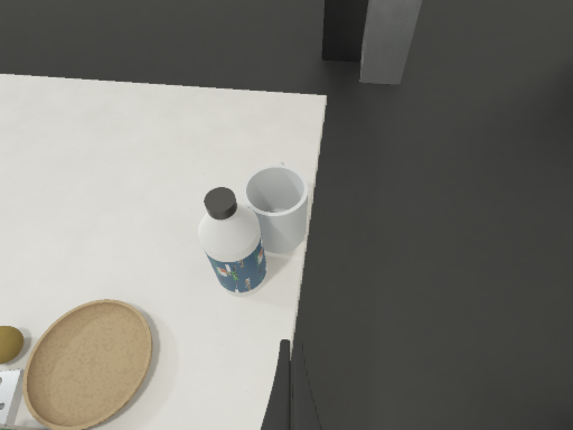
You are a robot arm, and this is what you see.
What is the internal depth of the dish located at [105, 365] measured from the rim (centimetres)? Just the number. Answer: 1.7
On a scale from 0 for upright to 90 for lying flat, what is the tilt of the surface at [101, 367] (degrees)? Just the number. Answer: 90
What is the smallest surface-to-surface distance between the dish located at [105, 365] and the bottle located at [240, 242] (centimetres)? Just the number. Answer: 9.5
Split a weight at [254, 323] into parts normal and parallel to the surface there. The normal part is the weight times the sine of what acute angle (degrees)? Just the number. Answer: 90
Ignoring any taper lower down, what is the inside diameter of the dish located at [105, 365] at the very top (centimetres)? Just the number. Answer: 13.1
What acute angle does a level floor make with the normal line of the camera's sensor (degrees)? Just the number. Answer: 55
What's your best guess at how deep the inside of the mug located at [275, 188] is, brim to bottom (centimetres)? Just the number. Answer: 8.9
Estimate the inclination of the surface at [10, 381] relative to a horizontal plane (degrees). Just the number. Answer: 1
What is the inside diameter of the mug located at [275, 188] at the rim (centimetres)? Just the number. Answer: 7.1
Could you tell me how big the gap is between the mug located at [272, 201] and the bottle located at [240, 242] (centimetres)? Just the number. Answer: 1.0
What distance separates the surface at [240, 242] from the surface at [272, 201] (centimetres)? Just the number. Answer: 16.0
